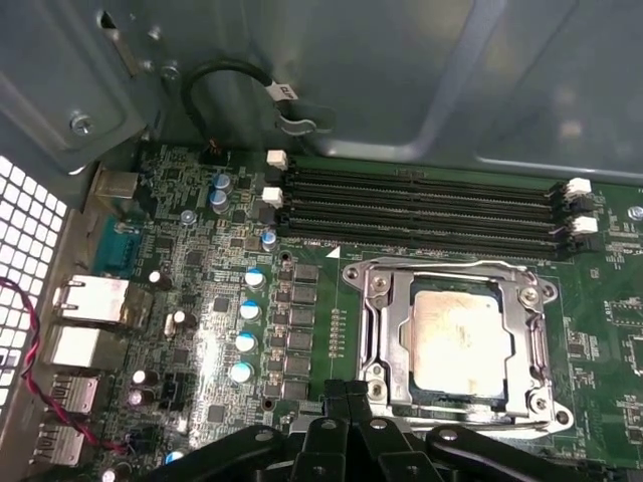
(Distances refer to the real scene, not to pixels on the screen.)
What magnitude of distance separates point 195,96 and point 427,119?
0.343ft

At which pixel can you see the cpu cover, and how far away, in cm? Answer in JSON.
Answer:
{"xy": [526, 346], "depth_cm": 17.4}

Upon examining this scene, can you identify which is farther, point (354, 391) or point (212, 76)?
point (212, 76)

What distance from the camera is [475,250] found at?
0.193m

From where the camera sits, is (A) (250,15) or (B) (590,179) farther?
(B) (590,179)

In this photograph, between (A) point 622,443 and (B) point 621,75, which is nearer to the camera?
(B) point 621,75

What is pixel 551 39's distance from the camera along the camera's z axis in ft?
0.442

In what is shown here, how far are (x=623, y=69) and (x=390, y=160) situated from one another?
3.97 inches

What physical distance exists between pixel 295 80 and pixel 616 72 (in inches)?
4.78

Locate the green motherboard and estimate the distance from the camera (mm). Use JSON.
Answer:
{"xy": [233, 283], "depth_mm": 185}

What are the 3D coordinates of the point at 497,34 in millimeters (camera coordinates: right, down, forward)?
(61, -72, 135)

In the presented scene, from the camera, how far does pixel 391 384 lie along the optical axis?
0.550ft

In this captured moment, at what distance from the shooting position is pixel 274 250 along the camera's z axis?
7.52 inches

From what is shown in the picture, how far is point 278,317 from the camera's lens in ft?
0.589

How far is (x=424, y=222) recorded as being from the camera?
0.197 metres

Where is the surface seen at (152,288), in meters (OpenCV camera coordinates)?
(-0.077, 0.020, 0.182)

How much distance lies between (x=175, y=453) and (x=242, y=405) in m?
0.031

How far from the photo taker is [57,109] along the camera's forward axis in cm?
12.5

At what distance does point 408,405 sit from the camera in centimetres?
16.7
